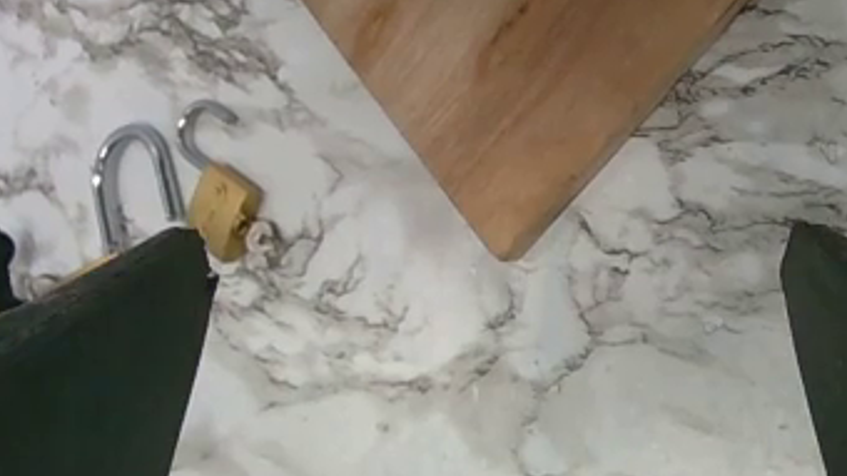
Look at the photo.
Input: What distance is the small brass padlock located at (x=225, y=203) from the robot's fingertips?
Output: 32.2 centimetres in a straight line.
